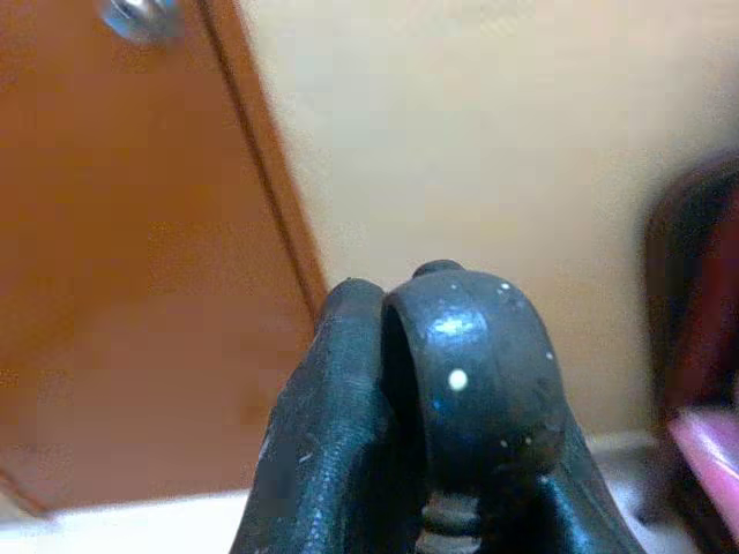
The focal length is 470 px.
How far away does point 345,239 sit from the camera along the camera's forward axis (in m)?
0.612

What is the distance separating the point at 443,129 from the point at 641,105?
20.7 centimetres

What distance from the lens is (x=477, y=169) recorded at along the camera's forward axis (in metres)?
0.539

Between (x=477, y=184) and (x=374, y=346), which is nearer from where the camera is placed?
(x=374, y=346)

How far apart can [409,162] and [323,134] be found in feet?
0.338

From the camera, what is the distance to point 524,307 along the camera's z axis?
6.3cm

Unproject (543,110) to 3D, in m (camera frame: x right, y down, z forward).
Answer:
(0.183, -0.170, 0.498)

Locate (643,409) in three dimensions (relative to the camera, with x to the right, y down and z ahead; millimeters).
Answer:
(449, 232, 769)

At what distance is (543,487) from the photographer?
6.1 cm

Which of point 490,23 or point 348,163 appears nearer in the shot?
point 490,23

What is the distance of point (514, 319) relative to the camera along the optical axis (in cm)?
6.0

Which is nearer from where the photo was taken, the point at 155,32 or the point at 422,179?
the point at 155,32

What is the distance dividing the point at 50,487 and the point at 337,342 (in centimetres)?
117.6

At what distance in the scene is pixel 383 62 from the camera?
483mm

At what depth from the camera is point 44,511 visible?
988 mm

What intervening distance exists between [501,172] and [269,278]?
1.107 ft

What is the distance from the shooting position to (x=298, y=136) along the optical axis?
540 millimetres

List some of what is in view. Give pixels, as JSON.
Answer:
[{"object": "handle", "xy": [475, 368]}]
